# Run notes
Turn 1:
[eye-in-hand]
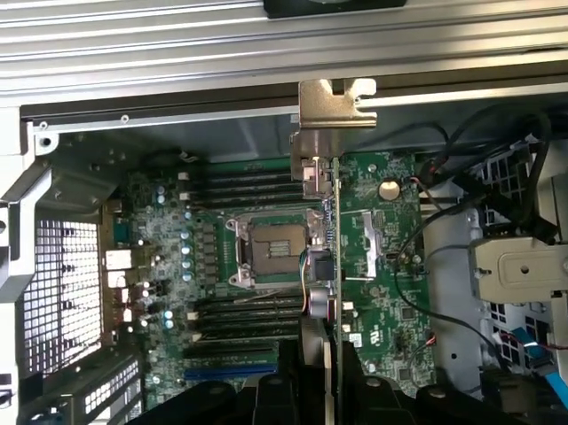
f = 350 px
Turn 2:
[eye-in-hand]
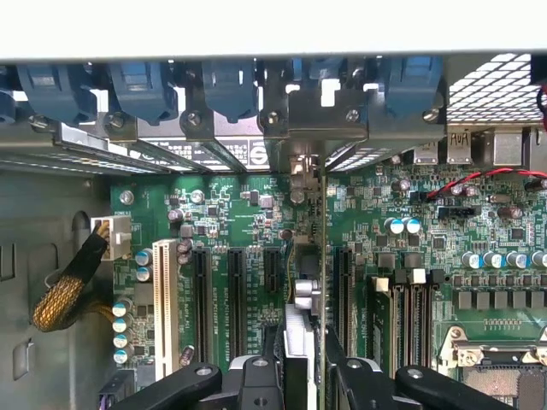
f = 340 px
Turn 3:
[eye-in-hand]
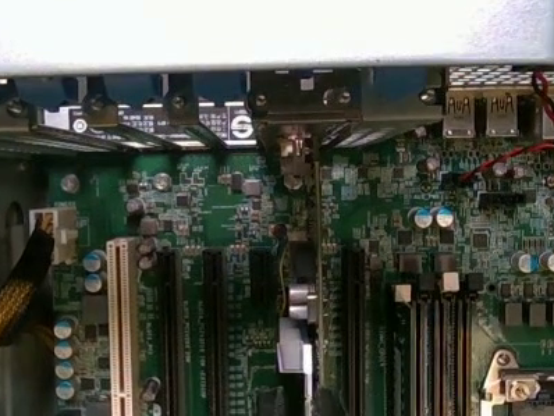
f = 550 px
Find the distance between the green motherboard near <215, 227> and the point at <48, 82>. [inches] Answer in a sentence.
The Euclidean distance from the green motherboard near <215, 227> to the point at <48, 82> measures 5.3 inches.

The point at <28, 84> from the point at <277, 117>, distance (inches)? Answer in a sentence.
The segment joining the point at <28, 84> and the point at <277, 117> has a length of 2.3 inches.

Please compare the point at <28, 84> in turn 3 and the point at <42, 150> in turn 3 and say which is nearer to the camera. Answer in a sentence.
Of the point at <28, 84> in turn 3 and the point at <42, 150> in turn 3, the shallower in depth is the point at <28, 84> in turn 3.

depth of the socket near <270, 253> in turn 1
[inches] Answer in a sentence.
The socket near <270, 253> in turn 1 is at a depth of 13.7 inches.

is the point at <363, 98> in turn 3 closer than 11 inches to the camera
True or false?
True.

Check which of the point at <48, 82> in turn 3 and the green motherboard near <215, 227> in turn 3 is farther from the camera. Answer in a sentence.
Between the point at <48, 82> in turn 3 and the green motherboard near <215, 227> in turn 3, the greater distance from the camera belongs to the green motherboard near <215, 227> in turn 3.

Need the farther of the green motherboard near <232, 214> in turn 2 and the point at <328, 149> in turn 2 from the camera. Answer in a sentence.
Between the green motherboard near <232, 214> in turn 2 and the point at <328, 149> in turn 2, the greater distance from the camera belongs to the green motherboard near <232, 214> in turn 2.

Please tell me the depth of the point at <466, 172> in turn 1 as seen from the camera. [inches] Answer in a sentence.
From the lens, the point at <466, 172> in turn 1 is about 13.8 inches away.

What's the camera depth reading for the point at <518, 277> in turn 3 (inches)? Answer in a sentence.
The distance between the camera and the point at <518, 277> in turn 3 comes out to 9.8 inches.

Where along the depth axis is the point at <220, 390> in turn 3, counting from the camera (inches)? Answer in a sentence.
The depth of the point at <220, 390> in turn 3 is 9.7 inches.

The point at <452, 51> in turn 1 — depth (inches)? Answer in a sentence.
The camera is separated from the point at <452, 51> in turn 1 by 14.8 inches.

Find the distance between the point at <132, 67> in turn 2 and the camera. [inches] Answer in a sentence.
The distance between the camera and the point at <132, 67> in turn 2 comes out to 2.8 inches.

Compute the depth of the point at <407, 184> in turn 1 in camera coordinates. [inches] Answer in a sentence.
The distance between the lens and the point at <407, 184> in turn 1 is 13.8 inches.

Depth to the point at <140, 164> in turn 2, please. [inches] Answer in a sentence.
Measured from the camera, the point at <140, 164> in turn 2 is 5.9 inches away.

